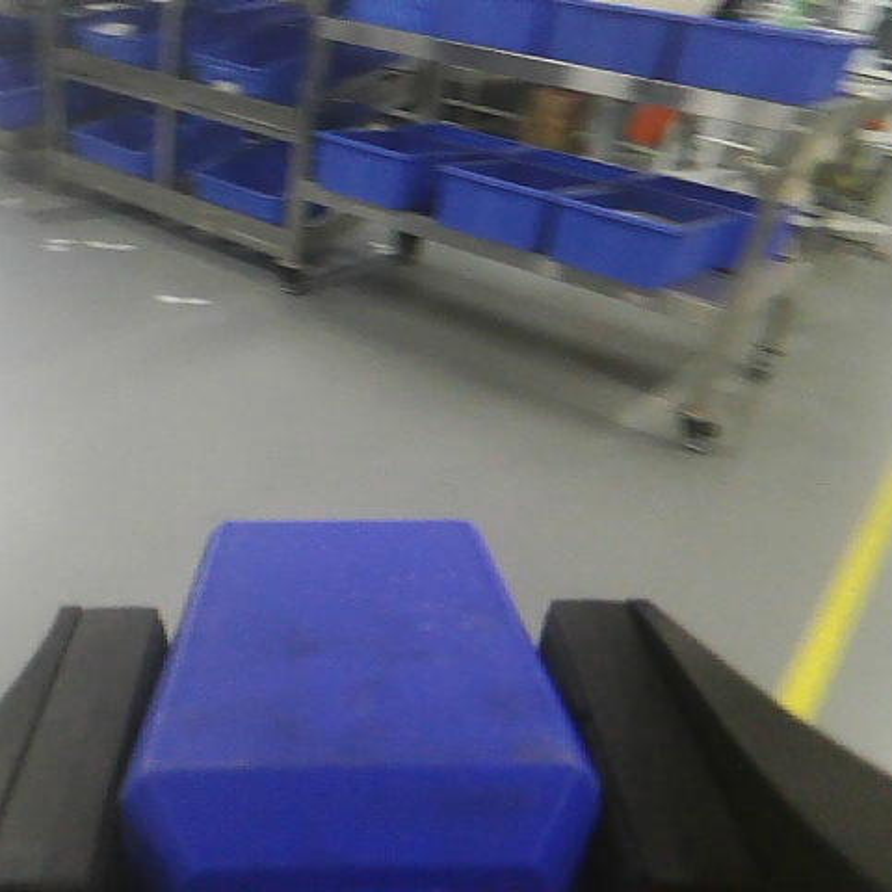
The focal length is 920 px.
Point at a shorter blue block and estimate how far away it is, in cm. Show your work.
Pixel: (357, 729)
Edge pixels: (153, 707), (564, 707)
Size in the image = 564 - 153 = 411 px
Real size ≈ 4.1 cm
Depth = focal length * real size / size in the image = 920 * 4.1 / 411 = 9.2 cm
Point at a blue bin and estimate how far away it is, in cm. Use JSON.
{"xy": [794, 65], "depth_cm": 210.2}
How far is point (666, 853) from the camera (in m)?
0.079
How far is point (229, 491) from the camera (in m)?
1.960
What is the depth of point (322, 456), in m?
2.135
